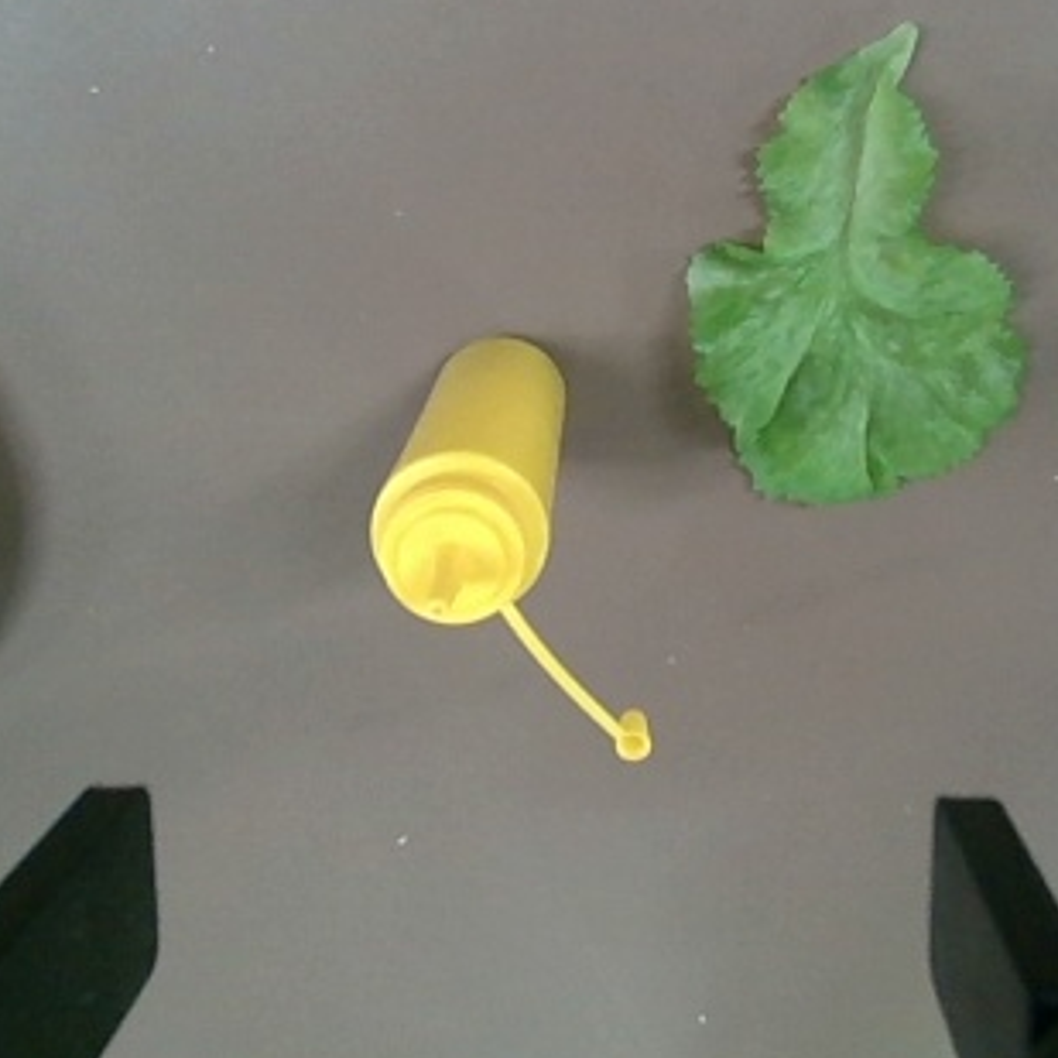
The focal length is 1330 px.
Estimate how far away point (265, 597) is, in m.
0.506
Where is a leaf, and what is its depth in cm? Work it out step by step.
Pixel: (857, 289)
Edge pixels: (775, 125), (911, 480)
Span in pixels = sqrt((911 - 775)^2 + (480 - 125)^2) = 380 px
Actual span: about 14.2 cm
Depth = focal length * actual span / span in pixels = 1330 * 14.2 / 380 = 49.7 cm
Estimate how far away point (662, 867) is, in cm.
54.1
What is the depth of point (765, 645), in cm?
51.5
